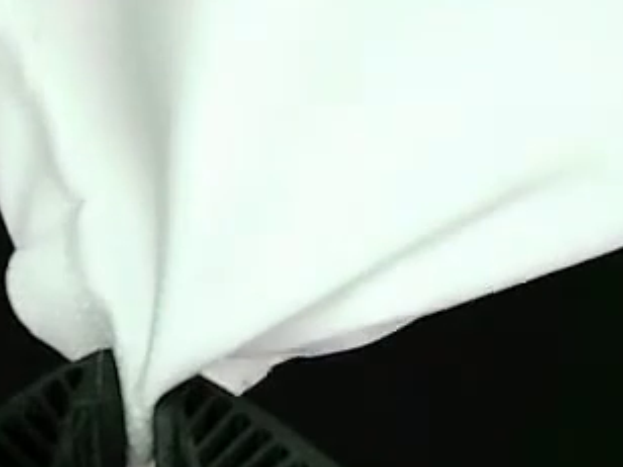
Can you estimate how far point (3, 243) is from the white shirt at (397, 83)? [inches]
3.6 in.
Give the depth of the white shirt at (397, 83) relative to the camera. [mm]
164 mm.
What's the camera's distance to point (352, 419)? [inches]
8.6 in.
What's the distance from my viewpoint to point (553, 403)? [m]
0.222 m.
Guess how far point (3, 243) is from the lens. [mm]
194 mm.
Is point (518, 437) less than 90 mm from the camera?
No.
